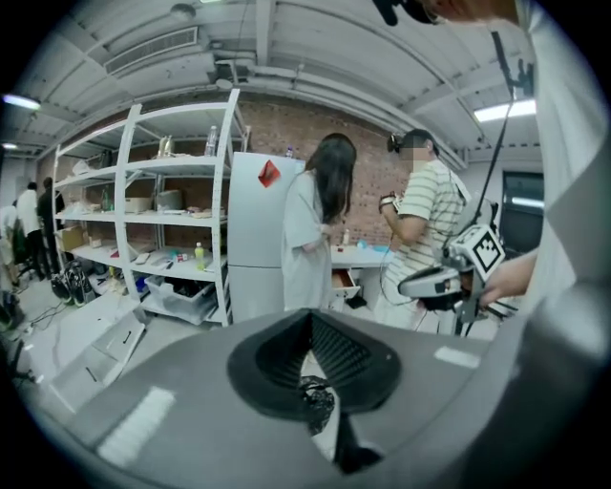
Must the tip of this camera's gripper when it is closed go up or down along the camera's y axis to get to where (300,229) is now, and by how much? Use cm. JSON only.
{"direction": "up", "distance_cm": 9.4}

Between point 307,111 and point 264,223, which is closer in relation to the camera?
point 264,223

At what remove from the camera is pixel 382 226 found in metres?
2.087

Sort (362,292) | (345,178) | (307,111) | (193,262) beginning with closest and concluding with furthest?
(345,178), (193,262), (307,111), (362,292)

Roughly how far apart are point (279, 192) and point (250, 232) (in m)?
0.362

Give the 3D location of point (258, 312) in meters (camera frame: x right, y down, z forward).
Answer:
(-0.441, 0.668, 1.189)

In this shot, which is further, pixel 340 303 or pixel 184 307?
pixel 340 303

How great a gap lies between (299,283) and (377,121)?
7.709 ft

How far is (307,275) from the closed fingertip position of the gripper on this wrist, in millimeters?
590

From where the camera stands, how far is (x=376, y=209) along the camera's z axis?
6.538ft

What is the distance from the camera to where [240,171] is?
90.2 centimetres

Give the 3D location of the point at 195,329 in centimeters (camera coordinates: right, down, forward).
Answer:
(-106.3, 85.6, 103.7)

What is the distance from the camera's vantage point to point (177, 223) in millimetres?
820

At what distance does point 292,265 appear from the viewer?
68.0 cm

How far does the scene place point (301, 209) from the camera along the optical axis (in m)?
0.583

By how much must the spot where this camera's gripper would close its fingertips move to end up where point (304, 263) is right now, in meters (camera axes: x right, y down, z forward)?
(-0.021, 0.059, 0.564)

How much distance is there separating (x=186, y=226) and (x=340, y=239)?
6.364 ft

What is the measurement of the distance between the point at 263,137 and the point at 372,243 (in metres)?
2.062

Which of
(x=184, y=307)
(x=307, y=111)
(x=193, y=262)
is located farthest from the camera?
(x=307, y=111)

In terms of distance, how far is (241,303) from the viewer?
112.9 cm

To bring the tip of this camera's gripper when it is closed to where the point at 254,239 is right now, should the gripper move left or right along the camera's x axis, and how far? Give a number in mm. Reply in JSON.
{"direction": "left", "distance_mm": 399}

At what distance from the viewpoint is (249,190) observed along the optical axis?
95.1 centimetres

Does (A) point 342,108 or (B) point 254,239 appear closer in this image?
(B) point 254,239

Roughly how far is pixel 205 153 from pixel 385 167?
222.2cm

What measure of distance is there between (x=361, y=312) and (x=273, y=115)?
267.5 cm

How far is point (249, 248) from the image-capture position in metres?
1.045

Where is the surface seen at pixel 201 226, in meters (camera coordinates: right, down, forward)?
(-1.202, -0.145, 1.436)
